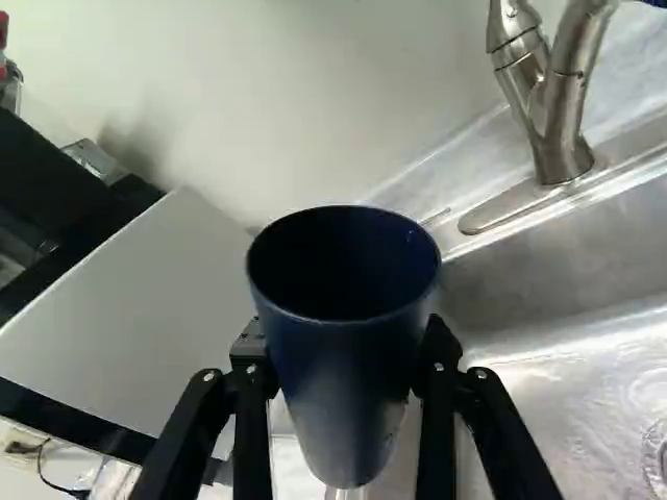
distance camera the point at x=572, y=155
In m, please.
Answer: Approx. 0.26 m.
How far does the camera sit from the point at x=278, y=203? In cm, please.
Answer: Approx. 53 cm.
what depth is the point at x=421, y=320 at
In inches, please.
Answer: Approx. 4 in.
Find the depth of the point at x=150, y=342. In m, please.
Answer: Approx. 0.32 m.
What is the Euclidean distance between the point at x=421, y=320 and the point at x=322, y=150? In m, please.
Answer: Approx. 0.41 m.
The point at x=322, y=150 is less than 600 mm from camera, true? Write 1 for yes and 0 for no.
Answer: 1
